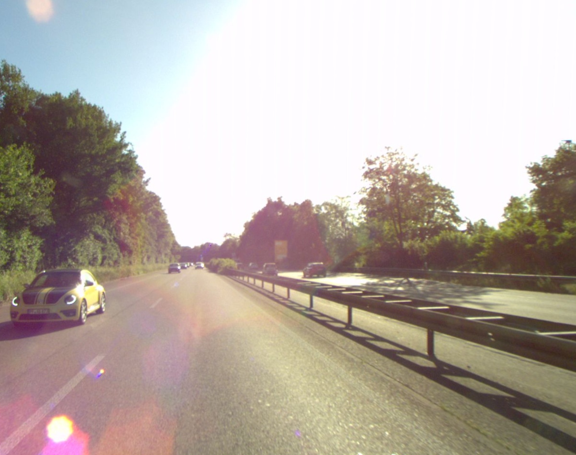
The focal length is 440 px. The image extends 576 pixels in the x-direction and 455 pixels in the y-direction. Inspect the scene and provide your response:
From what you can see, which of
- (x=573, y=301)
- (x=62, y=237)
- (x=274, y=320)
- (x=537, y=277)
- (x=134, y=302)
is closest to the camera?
(x=274, y=320)

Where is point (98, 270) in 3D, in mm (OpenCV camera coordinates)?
(-18276, 3989, 38665)

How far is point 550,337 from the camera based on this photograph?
11570 mm

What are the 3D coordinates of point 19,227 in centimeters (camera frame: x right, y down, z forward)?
(-1685, -13, 2443)

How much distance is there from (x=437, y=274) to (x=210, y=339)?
29394mm

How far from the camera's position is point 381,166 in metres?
48.3

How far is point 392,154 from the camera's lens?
157 ft

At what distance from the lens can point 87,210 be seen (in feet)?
140

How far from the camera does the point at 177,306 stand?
614 inches

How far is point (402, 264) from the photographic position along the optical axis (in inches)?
1827

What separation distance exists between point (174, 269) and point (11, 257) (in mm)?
40179

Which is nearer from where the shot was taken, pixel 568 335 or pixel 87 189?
pixel 568 335

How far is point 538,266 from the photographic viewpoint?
27930 millimetres

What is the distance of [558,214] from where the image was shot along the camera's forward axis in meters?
44.3

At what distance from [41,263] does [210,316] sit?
22175 millimetres

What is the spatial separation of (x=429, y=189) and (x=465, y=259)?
39.0 ft

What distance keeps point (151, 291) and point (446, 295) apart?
15036 mm

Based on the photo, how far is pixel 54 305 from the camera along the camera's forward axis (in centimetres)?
963

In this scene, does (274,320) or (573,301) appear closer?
(274,320)

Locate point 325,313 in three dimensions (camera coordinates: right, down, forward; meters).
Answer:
(1.06, 2.90, 14.96)

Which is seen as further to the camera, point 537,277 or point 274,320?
point 537,277

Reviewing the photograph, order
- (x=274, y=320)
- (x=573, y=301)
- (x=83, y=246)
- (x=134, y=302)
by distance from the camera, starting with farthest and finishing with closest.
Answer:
(x=83, y=246), (x=573, y=301), (x=134, y=302), (x=274, y=320)

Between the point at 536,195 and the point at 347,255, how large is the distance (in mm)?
28254
